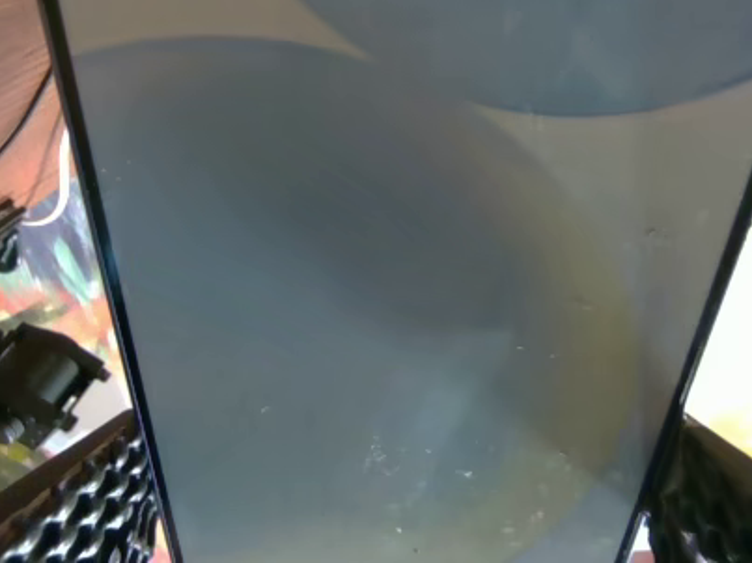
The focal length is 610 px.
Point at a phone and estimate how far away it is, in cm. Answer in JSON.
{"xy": [428, 97], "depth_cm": 6.4}
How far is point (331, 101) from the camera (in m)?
0.065
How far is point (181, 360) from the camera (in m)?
0.081
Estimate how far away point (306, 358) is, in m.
0.080
